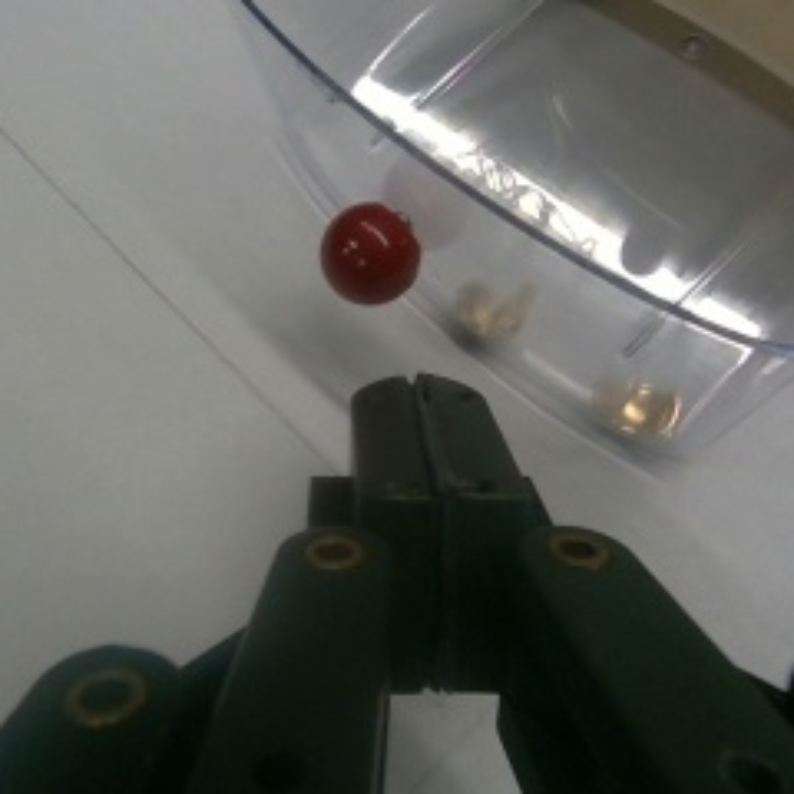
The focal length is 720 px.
Operator: For my lab report, what is the width of the red knob at pixel (368, 253)? Give it in centimetres.
Robot: 1.7 cm
Operator: From the camera, how far is the red knob at pixel (368, 253)? Give it in centimetres.
Robot: 11.8 cm
